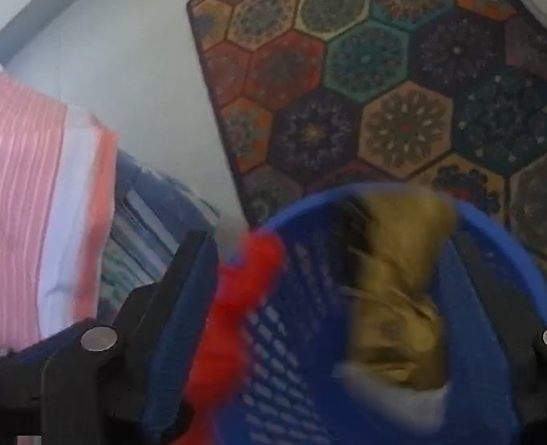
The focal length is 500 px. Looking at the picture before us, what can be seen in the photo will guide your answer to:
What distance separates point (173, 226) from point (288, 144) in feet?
0.682

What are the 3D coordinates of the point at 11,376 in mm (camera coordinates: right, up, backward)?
(-46, -29, -77)

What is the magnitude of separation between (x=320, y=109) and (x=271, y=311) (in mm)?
339

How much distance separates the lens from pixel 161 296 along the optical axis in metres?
0.094

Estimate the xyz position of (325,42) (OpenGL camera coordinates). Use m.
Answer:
(0.075, 0.263, -0.688)

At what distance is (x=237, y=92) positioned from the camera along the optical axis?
73.8 cm

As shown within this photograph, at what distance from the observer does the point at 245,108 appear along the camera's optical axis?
72.3cm

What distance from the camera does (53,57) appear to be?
40.73 inches

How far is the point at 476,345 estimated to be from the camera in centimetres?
8.8

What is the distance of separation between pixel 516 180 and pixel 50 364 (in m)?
0.543

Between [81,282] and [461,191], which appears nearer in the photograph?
[81,282]

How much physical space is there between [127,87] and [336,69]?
41.5 cm

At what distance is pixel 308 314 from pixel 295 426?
0.356 ft

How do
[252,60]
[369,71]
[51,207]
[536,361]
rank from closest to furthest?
[536,361] → [51,207] → [369,71] → [252,60]

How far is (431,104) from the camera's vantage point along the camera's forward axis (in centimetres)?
58.7

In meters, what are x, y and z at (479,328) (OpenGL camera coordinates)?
(0.038, -0.021, -0.087)

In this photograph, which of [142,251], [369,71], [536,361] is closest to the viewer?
[536,361]

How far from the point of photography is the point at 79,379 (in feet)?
0.231

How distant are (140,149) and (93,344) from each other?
76.4 cm

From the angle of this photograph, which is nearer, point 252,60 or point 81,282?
point 81,282

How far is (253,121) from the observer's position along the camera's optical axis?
710 millimetres

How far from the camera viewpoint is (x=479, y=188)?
1.750 feet

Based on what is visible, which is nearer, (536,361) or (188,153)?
(536,361)
